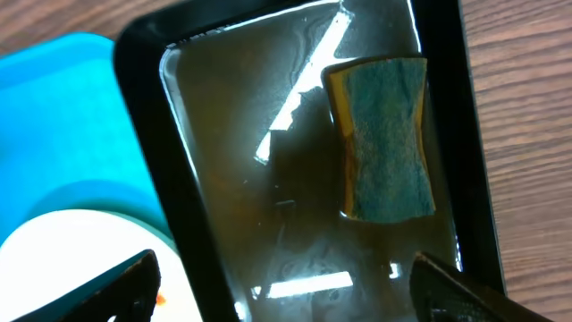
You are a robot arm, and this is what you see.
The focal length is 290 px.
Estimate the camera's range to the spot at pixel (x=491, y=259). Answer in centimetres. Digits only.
16.8

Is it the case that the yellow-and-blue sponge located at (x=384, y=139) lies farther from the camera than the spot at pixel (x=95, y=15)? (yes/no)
no

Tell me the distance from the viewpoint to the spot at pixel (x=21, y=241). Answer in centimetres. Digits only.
23.1

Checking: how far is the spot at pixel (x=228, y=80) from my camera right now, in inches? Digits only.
7.8

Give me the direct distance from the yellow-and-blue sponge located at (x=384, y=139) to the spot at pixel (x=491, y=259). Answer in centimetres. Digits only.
9.5

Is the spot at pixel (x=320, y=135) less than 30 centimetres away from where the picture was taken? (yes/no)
yes

